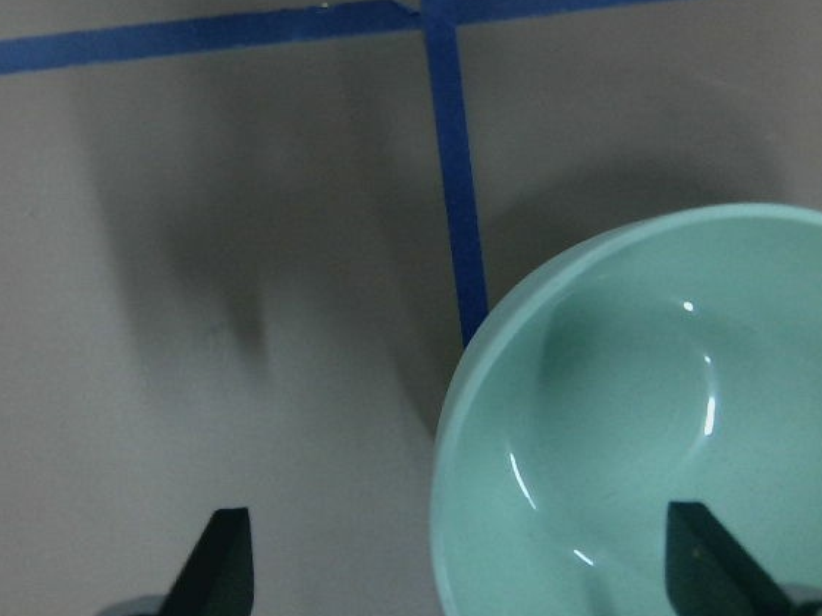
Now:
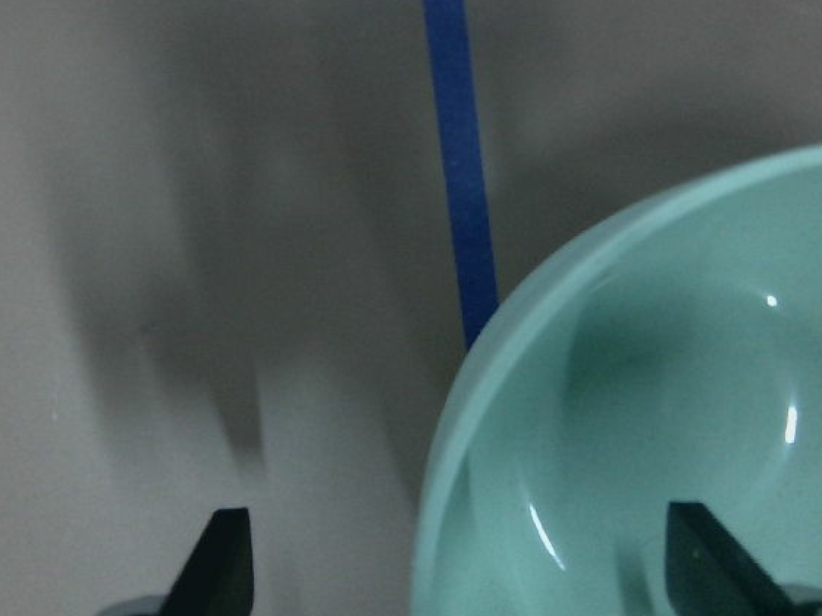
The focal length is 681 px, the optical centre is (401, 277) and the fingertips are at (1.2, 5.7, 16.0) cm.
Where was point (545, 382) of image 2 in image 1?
[523, 370]
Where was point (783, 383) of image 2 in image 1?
[707, 373]
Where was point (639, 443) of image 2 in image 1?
[596, 418]
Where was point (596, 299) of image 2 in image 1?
[565, 306]
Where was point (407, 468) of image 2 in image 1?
[411, 434]
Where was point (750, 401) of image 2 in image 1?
[683, 386]
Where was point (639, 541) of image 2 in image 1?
[596, 497]
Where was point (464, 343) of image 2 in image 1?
[461, 340]
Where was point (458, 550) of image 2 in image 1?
[453, 492]
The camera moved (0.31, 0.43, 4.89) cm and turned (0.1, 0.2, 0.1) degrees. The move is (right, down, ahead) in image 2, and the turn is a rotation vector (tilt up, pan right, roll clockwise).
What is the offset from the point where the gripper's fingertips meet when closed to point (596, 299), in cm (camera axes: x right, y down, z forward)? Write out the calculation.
In image 1: (565, 306)
Lens distortion: small
Corrected for the turn = (565, 306) rotated by (-0.1, -0.2, -0.1) degrees = (563, 307)
Parallax in x = 563 - 596 = -33 px
Pixels from centre = 563 - 401 = 162 px
Depth = (focal length · move right - pixels from centre · move ahead) / parallax = (681 · 0.31 - 162 · 4.89) / (-33) = (211.11 - 792.18) / (-33) = -581.07 / (-33) = 17.6 cm
Right of the camera = (x - centre x) · depth / focal length = (596 - 401) · 17.6 / 681 = 5.0 cm
Down from the camera = (y - centre y) · depth / focal length = (299 - 277) · 17.6 / 681 = 0.6 cm
Offset = (right, down, depth) - fingertips = (5.0, 0.6, 17.6) - (1.2, 5.7, 16.0) = (3.8, -5.1, 1.6) cm
Is that point where the fingertips would close? no
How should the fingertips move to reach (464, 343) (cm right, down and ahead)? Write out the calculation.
In image 1: (461, 340)
Lens distortion: small
Corrected for the turn = (461, 340) rotated by (-0.1, -0.2, -0.1) degrees = (459, 341)
Parallax in x = 459 - 464 = -5 px, too small to triangulate
Depth ≈ 17.4 cm
Right of the camera = (x - centre x) · depth / focal length = (464 - 401) · 17.4 / 681 = 1.6 cm
Down from the camera = (y - centre y) · depth / focal length = (343 - 277) · 17.4 / 681 = 1.7 cm
Offset = (right, down, depth) - fingertips = (1.6, 1.7, 17.4) - (1.2, 5.7, 16.0) = (0.4, -4.0, 1.4) cm
Is that point where the fingertips would close? no
